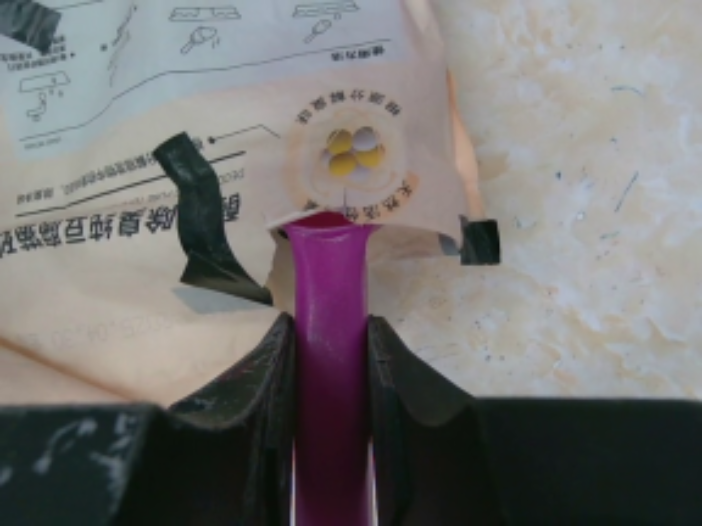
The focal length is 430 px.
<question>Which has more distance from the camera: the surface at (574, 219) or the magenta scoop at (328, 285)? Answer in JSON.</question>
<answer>{"answer": "surface at (574, 219)"}</answer>
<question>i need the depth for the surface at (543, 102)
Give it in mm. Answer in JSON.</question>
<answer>{"answer_mm": 232}</answer>
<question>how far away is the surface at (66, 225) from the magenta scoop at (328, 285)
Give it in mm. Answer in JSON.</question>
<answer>{"answer_mm": 113}</answer>
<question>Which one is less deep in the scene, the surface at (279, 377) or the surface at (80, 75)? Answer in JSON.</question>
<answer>{"answer": "surface at (279, 377)"}</answer>
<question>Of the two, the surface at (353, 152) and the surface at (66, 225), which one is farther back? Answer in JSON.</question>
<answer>{"answer": "surface at (66, 225)"}</answer>
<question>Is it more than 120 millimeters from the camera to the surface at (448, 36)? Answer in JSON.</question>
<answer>{"answer": true}</answer>
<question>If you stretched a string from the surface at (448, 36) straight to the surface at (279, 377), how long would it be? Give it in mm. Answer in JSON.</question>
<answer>{"answer_mm": 214}</answer>
